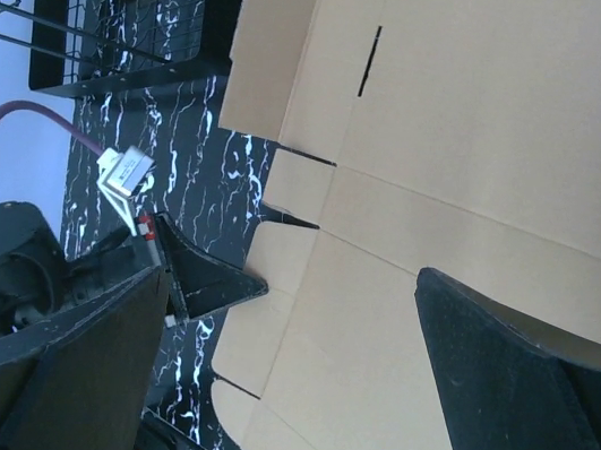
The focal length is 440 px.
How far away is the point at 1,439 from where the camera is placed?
0.065m

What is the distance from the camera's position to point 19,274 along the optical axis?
1.013 ft

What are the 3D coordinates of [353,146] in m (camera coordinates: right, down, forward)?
(0.046, -0.068, 0.384)

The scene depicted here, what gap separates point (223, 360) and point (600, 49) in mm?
422

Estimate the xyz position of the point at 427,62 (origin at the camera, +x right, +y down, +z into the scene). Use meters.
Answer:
(0.099, -0.127, 0.345)

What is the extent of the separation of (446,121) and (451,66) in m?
0.042

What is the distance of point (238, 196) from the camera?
47.0 centimetres

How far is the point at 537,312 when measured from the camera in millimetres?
292

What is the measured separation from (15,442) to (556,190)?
309 mm

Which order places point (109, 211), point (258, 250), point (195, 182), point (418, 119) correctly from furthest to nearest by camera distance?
point (109, 211)
point (195, 182)
point (258, 250)
point (418, 119)

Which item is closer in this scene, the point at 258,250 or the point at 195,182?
the point at 258,250

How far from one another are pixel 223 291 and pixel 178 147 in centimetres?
22.0

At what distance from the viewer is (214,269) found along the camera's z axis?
397 mm

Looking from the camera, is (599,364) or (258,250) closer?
(599,364)

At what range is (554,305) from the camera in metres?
0.285

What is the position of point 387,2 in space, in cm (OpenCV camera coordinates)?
(7.3, -18.7, 36.8)

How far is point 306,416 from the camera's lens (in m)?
0.404

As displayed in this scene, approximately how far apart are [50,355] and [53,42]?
752mm

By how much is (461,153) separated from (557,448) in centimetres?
28.2

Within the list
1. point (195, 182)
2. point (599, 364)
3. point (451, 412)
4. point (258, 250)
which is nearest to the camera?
point (599, 364)

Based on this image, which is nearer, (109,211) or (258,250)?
(258,250)

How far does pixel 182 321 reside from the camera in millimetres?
381

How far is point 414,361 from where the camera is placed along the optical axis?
1.122ft
